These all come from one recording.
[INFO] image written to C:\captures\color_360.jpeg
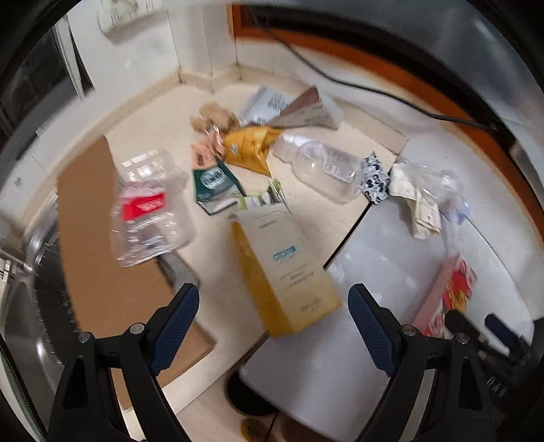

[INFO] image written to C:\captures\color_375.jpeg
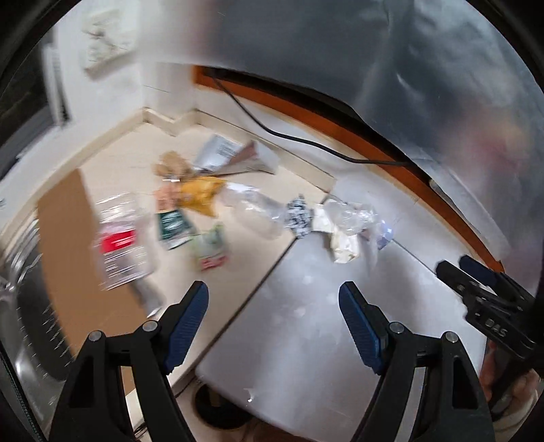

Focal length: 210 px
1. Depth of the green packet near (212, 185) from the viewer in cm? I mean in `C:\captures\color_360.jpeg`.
21.1 cm from the camera.
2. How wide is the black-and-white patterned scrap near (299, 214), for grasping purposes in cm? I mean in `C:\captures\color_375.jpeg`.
Close to 5.1 cm.
